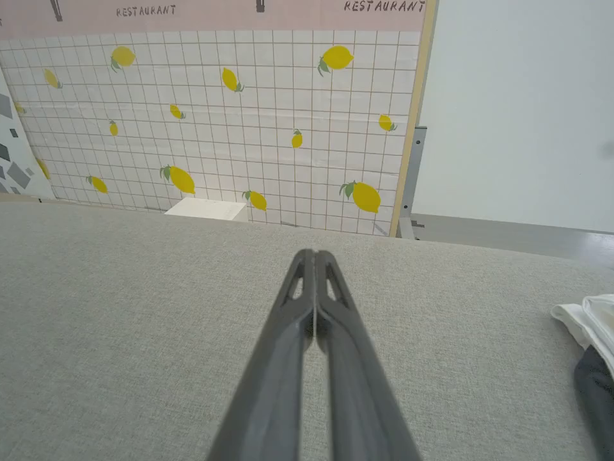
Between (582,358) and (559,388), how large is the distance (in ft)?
0.119

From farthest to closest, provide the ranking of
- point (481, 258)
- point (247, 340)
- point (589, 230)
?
point (589, 230)
point (481, 258)
point (247, 340)

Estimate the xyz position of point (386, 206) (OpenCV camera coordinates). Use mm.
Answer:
(233, -70, 925)

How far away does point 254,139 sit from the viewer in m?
0.909

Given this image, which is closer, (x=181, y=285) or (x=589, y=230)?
(x=181, y=285)

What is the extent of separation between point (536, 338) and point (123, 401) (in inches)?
13.42

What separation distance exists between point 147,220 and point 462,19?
0.903m

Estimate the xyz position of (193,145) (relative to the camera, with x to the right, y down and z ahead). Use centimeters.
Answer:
(-34.7, -26.2, 95.9)

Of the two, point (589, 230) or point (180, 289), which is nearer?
point (180, 289)

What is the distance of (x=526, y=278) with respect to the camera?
361mm

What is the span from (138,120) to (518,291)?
104.8cm

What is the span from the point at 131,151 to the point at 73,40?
1.111 feet

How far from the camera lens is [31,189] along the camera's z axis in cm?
121.1

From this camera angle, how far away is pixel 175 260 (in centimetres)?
36.6

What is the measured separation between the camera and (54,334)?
268mm

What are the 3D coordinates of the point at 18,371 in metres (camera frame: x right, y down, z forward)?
(-0.229, 0.112, 0.238)

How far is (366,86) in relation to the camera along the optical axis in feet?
2.559

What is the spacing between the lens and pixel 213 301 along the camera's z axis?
0.306 metres

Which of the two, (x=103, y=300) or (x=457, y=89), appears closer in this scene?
(x=103, y=300)

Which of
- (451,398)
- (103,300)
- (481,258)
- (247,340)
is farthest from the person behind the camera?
(481,258)

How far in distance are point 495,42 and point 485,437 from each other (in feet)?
3.147

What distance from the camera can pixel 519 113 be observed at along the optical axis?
2.919ft

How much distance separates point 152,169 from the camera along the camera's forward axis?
103.6 centimetres
